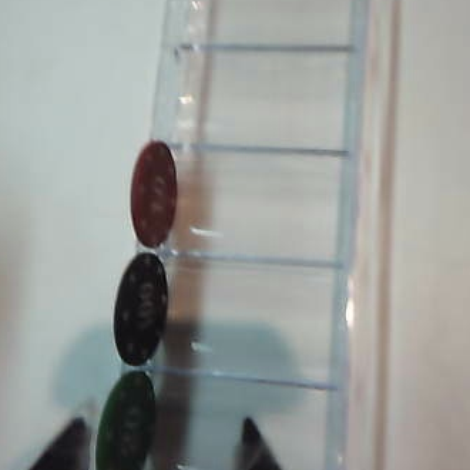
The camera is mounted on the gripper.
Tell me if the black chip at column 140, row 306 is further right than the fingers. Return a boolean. false
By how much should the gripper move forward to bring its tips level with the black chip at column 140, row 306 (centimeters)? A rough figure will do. 10
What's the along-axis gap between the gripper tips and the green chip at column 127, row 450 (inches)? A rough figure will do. 3
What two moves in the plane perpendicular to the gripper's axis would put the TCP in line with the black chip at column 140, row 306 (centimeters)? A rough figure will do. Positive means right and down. [-2, 6]
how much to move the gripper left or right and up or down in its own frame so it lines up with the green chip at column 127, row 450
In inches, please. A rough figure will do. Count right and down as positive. [-1, 4]
